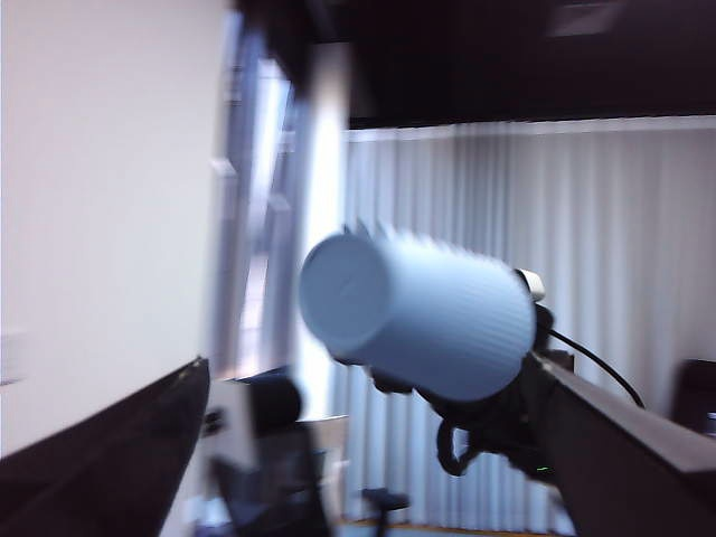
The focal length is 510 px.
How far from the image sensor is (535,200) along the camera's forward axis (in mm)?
3257

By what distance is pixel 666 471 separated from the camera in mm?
80

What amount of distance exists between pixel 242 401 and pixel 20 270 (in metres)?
0.60

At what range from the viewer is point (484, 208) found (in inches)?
130.46

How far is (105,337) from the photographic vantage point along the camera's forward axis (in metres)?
1.19

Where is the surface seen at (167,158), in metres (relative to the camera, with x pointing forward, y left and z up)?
(1.343, 0.525, 0.293)

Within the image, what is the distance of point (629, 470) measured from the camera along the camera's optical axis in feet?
0.29

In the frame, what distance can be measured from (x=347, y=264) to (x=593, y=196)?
3.31m

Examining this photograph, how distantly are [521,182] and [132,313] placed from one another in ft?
8.67

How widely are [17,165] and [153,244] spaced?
45.2 centimetres

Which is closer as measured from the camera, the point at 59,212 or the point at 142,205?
the point at 59,212

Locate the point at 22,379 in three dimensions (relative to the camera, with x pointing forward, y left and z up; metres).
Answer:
(0.972, 0.655, -0.211)

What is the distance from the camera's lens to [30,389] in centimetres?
99.3

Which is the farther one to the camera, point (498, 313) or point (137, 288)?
point (137, 288)

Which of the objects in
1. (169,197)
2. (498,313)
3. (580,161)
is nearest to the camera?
(498,313)

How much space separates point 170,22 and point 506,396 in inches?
52.41

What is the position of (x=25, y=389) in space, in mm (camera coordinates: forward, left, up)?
(977, 654, -231)

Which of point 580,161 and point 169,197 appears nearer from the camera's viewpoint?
point 169,197

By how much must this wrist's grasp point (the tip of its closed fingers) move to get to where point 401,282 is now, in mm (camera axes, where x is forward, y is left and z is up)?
(92, -15, 21)

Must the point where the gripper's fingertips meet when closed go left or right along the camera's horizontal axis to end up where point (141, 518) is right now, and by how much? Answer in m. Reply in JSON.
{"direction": "left", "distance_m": 0.044}

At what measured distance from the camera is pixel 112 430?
9.2 centimetres

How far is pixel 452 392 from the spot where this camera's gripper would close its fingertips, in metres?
0.14

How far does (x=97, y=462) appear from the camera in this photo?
0.279ft

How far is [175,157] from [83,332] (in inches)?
20.70

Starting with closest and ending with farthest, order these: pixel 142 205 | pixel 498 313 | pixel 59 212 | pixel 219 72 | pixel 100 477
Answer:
1. pixel 100 477
2. pixel 498 313
3. pixel 59 212
4. pixel 142 205
5. pixel 219 72

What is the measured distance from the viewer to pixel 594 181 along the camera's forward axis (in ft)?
10.49

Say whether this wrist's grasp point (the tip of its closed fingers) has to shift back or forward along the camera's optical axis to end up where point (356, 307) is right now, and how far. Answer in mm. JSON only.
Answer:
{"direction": "forward", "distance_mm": 99}
